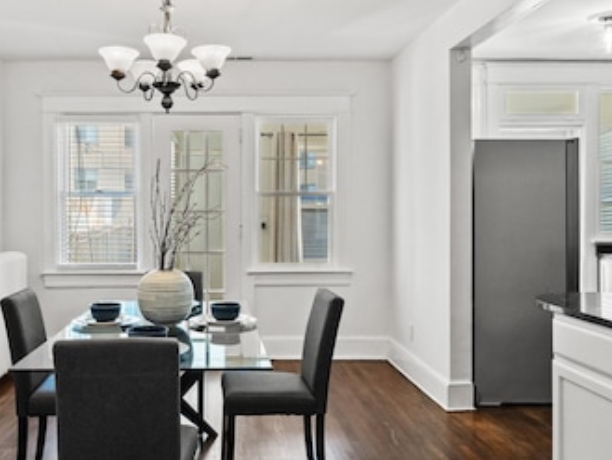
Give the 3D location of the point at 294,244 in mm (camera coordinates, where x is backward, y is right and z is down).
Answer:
(-5871, -118, 131)

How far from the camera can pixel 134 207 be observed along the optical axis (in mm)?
5616

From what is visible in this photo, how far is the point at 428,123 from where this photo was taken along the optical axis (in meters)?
4.94

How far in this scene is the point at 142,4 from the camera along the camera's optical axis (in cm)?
405

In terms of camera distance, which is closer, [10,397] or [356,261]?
[10,397]

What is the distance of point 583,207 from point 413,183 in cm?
170

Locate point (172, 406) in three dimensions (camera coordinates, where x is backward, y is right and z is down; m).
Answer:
(-2.05, -0.44, 0.57)

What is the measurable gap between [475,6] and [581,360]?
233cm

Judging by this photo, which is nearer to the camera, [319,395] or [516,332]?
[319,395]

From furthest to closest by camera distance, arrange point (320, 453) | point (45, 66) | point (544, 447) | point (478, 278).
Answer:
point (45, 66)
point (478, 278)
point (544, 447)
point (320, 453)

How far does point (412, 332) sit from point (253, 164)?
1964 mm

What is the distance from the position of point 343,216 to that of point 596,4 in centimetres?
252

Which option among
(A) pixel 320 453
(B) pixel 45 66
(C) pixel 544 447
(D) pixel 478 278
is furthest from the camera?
(B) pixel 45 66

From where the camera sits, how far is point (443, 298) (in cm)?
467

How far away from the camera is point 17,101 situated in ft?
17.7

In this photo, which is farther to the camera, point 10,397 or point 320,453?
point 10,397

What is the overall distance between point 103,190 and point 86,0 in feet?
6.68

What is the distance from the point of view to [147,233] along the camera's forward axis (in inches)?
222

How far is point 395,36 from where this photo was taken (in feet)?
16.6

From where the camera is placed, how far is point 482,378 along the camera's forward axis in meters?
4.62

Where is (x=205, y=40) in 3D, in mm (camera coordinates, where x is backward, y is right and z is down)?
(-4911, -789, -1479)

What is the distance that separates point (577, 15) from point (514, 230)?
1.54m

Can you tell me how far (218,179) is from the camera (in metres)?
5.74
